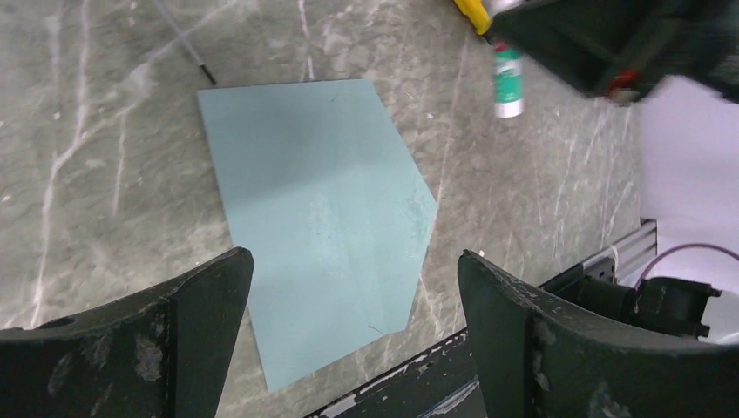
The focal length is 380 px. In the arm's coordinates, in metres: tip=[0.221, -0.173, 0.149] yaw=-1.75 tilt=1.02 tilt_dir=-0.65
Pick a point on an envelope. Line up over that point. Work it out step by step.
Envelope: pixel (318, 218)
Where the gripper would land: (243, 232)
Offset right in the image ~ 0.056 m
Offset up in the image ~ 0.009 m
Image right, in the arm's axes = (cos(yaw), sin(yaw)) = (cos(-1.75), sin(-1.75)) = (-0.178, -0.984)
Image up, in the arm's axes = (-sin(yaw), cos(yaw)) = (0.984, -0.178)
Move = offset right * image right + offset up * image up = 0.056 * (-0.178, -0.984) + 0.009 * (0.984, -0.178) = (-0.001, -0.057) m
New position = tip + move = (0.221, -0.173) + (-0.001, -0.057) = (0.220, -0.230) m
Length of the move = sqrt((-0.001)**2 + (-0.057)**2) = 0.057 m
Lined up before the move (within 0.02 m)? 0.057 >= 0.02, so no
